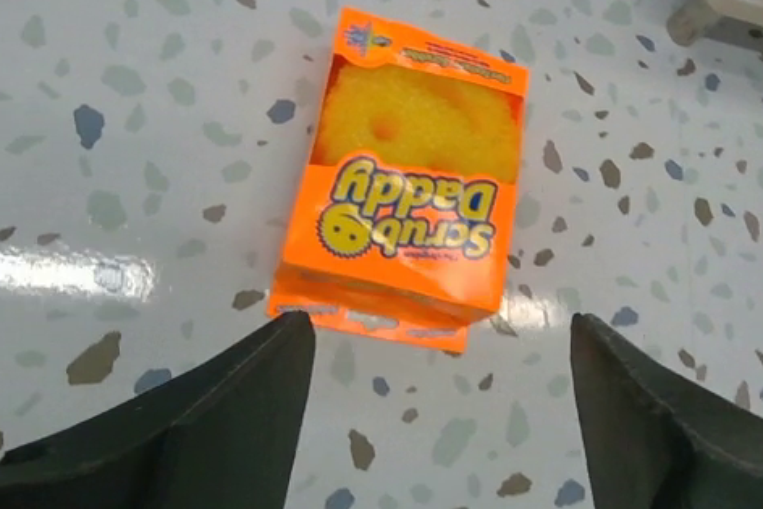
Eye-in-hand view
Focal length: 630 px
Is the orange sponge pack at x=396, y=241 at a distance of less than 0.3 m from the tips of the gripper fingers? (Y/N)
Y

